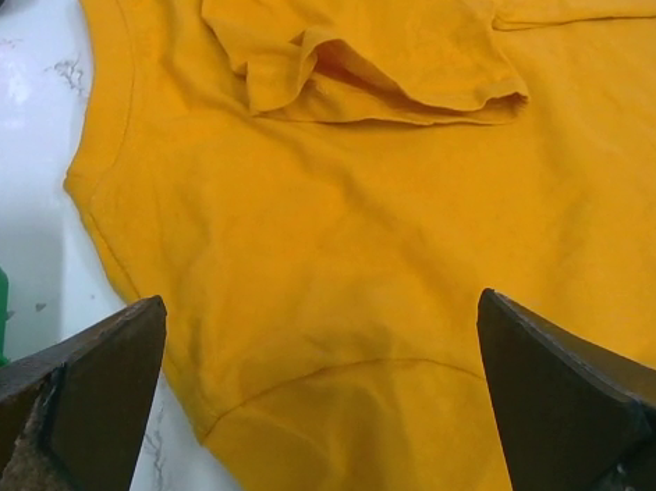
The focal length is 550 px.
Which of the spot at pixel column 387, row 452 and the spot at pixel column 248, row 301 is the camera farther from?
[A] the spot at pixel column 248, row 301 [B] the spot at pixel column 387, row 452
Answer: [A] the spot at pixel column 248, row 301
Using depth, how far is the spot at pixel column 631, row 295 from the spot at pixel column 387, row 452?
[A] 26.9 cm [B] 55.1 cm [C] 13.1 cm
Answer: [C] 13.1 cm
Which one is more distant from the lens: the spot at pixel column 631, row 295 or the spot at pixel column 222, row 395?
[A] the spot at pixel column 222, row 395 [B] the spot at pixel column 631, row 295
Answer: [B] the spot at pixel column 631, row 295
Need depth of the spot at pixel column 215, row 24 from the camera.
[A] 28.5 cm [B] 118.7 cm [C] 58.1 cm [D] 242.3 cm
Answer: [A] 28.5 cm
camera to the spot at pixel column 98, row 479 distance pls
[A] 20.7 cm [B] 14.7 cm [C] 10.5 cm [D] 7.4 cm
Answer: [C] 10.5 cm
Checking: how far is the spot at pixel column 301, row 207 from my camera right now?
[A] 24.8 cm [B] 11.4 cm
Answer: [A] 24.8 cm
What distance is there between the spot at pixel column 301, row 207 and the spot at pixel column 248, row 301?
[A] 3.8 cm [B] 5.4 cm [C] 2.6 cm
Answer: [B] 5.4 cm
